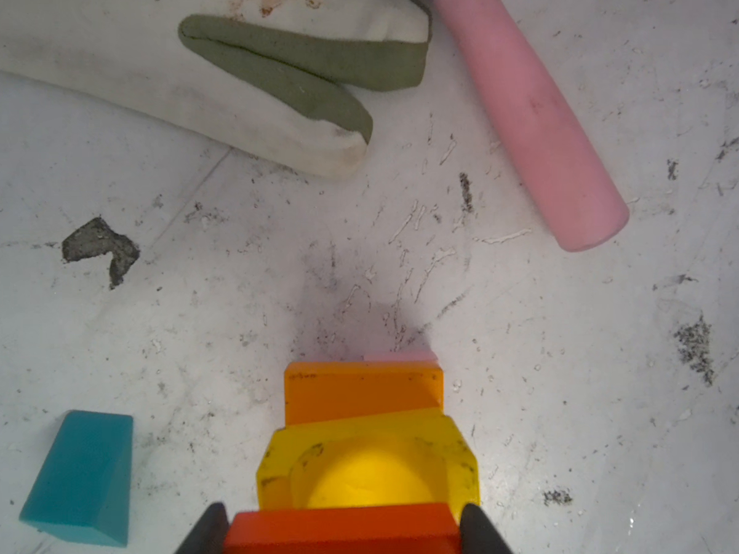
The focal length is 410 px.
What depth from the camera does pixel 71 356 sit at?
17.3cm

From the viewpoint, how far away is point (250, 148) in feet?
0.537

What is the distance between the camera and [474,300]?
7.05 inches

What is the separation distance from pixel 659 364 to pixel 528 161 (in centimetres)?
10.5

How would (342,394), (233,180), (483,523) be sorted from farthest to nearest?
1. (233,180)
2. (342,394)
3. (483,523)

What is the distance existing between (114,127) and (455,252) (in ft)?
0.486

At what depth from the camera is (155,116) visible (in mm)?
163

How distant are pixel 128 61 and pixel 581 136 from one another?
0.555 ft

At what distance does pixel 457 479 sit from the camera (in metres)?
0.107

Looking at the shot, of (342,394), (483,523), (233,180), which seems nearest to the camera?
(483,523)

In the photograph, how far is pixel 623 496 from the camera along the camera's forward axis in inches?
7.40

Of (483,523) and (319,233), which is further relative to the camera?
(319,233)

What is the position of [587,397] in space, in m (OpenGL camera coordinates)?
(0.094, -0.049, -0.184)

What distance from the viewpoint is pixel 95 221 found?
16.9 cm

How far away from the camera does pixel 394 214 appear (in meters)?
0.175

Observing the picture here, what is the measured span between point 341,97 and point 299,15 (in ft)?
0.111

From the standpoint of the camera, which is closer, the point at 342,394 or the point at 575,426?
the point at 342,394

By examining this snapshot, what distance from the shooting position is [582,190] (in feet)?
0.499

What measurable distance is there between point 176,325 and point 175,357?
1.3 centimetres

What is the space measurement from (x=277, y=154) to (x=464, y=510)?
0.428 feet

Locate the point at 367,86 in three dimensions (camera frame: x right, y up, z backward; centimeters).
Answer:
(-0.2, 6.9, -16.6)

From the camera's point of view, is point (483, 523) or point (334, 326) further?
point (334, 326)

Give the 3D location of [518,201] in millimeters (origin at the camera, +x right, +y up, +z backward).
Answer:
(61, 29, -177)
